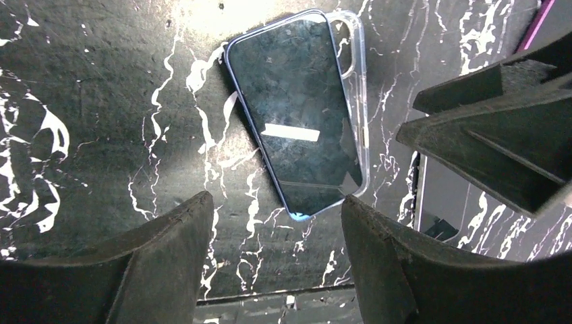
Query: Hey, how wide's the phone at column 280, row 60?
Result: 0.070 m
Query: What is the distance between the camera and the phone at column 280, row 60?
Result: The depth is 0.184 m.
